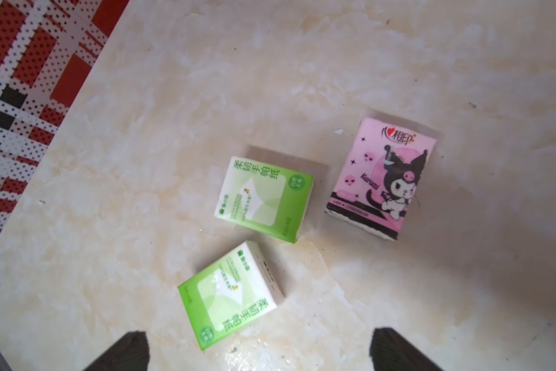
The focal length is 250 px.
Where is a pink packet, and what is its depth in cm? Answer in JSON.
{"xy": [382, 177], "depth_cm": 17.3}
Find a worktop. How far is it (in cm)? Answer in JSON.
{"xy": [471, 336], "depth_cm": 16.7}
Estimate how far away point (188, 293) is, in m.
0.202
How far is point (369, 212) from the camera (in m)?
0.173
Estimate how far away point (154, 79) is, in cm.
28.7
